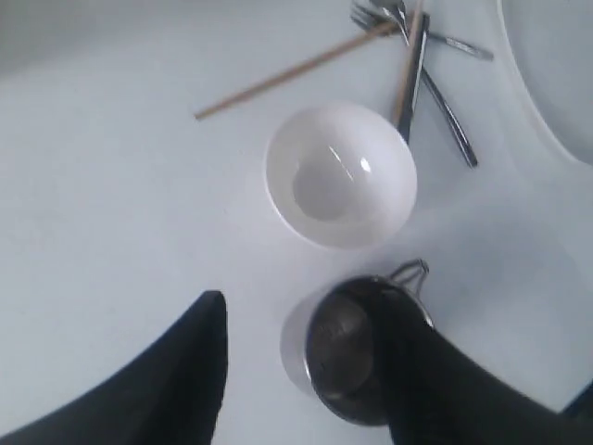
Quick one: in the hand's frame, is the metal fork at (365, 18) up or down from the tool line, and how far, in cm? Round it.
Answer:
Go 8 centimeters up.
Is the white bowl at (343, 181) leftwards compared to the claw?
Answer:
No
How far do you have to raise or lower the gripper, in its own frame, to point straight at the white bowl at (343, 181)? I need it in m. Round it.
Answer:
The gripper should go 0.04 meters down.
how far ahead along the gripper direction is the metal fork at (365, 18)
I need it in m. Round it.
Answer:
Around 0.36 meters to go.
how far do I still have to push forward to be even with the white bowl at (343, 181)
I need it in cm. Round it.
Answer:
That'd be 24 centimeters.
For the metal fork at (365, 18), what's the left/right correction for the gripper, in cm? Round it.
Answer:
About 6 centimeters right, I think.
